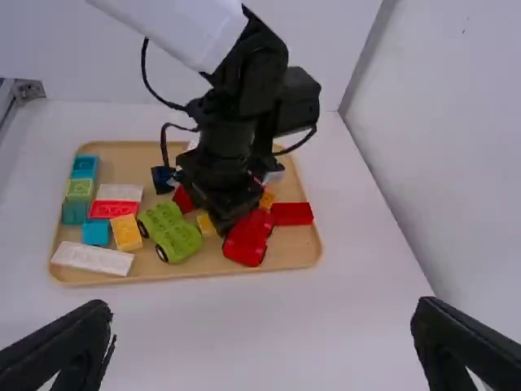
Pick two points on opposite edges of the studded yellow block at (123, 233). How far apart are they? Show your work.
True size ≈ 3.2 cm
Edges: (114, 236), (138, 230)
Apparent size = sqrt((138 - 114)^2 + (236 - 230)^2) = 25 px
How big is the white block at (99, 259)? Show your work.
True size ≈ 9.7 cm
Edges: (56, 251), (130, 265)
Apparent size = sqrt((130 - 56)^2 + (265 - 251)^2) = 75 px
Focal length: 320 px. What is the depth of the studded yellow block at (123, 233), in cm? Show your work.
Depth = focal length * true size / apparent size = 320 * 3.2 / 25 = 41.0 cm
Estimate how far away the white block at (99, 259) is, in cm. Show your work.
Depth = focal length * true size / apparent size = 320 * 9.7 / 75 = 41.4 cm
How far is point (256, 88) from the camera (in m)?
0.27
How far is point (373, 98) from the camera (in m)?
0.68
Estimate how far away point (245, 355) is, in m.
0.39
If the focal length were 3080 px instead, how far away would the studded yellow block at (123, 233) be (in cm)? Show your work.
Depth = focal length * true size / apparent size = 3080 * 3.2 / 25 = 394.2 cm
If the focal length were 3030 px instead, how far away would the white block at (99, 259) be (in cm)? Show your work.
Depth = focal length * true size / apparent size = 3030 * 9.7 / 75 = 391.9 cm
